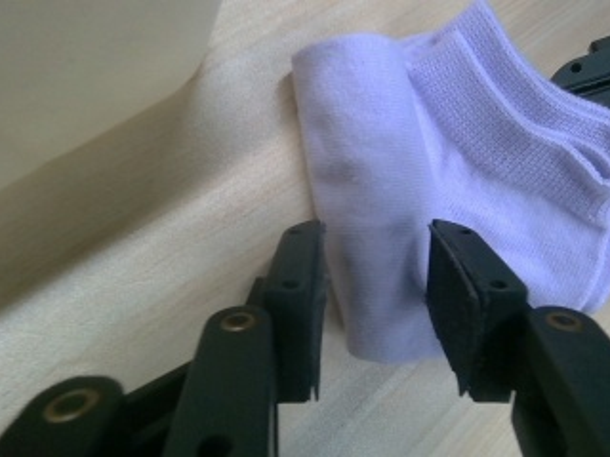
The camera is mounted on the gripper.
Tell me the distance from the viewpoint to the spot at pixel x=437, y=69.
About 4.6 inches.
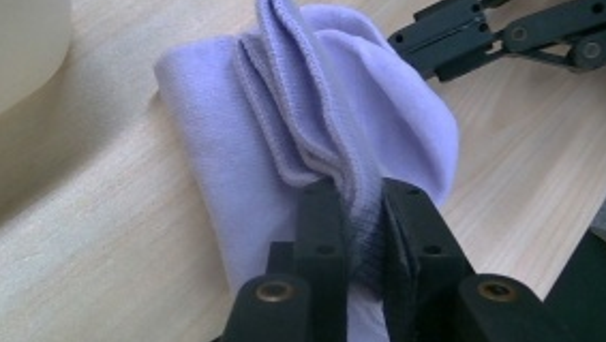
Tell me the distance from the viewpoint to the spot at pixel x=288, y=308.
About 2.6 inches.
